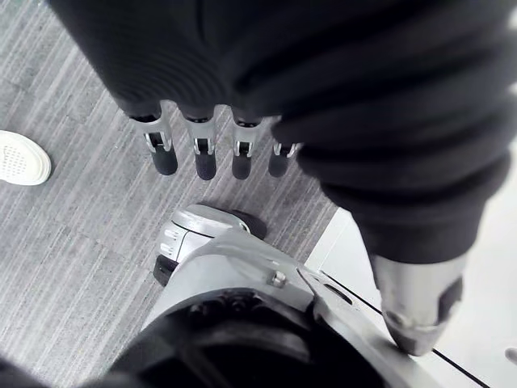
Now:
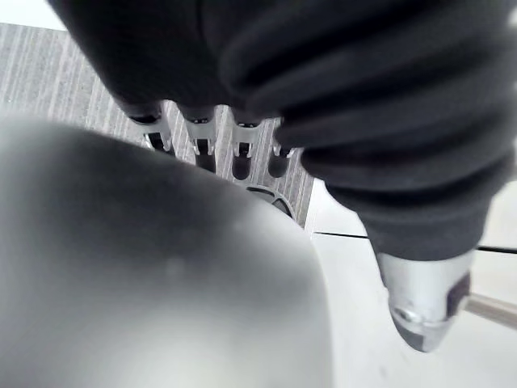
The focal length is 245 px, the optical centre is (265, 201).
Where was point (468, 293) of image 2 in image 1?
on the gripper
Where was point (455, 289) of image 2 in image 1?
on the gripper
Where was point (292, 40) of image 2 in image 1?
on the gripper
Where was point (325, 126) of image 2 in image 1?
on the gripper
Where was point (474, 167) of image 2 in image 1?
on the gripper
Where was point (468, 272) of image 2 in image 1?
on the gripper
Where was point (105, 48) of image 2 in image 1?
on the gripper
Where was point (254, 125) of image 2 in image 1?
on the gripper
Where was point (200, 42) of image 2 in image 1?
on the gripper
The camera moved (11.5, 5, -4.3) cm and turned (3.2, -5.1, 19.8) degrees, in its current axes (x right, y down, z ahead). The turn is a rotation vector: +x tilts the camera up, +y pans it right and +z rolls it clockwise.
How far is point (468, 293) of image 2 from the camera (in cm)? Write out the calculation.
Same point in image 1: it moves with the camera, so can't triangulate
Depth ~ 8.5 cm
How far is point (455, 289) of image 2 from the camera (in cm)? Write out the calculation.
Same point in image 1: it moves with the camera, so can't triangulate
Depth ~ 7.8 cm
